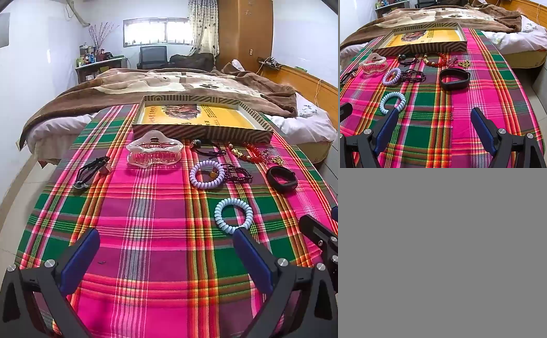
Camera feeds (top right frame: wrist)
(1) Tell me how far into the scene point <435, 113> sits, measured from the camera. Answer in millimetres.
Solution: Approximately 182mm.
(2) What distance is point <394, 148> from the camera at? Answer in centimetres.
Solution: It's roughly 13.4cm from the lens.
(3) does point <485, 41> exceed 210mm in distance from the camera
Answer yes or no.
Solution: Yes.
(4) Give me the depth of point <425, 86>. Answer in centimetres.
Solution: Roughly 22.6cm from the viewpoint.
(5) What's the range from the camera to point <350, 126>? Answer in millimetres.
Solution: Its depth is about 149mm.
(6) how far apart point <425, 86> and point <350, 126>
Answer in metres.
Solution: approx 0.188m
